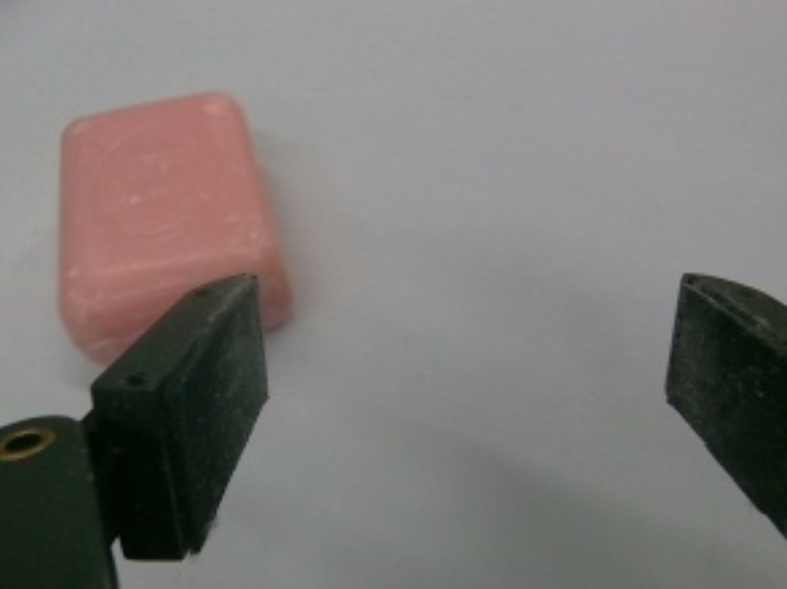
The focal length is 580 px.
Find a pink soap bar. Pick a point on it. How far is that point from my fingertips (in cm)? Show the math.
Where the fingertips would meet: pixel (468, 314), depth ≈ 11.2 cm
Pink soap bar: pixel (167, 212), depth ≈ 14.4 cm
Forward = object depth - fingertip depth = 14.4 - 11.2 = 3.2 cm
Right of the fingertips ≈ -7.2 cm
Down from the fingertips ≈ -2.3 cm
Distance = √(forward² + right² + down²) = √(3.2² + (-7.2)² + (-2.3)²) = 8.2 cm
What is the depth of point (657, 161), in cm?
19.5
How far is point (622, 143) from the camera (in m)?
0.200
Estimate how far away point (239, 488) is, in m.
0.131
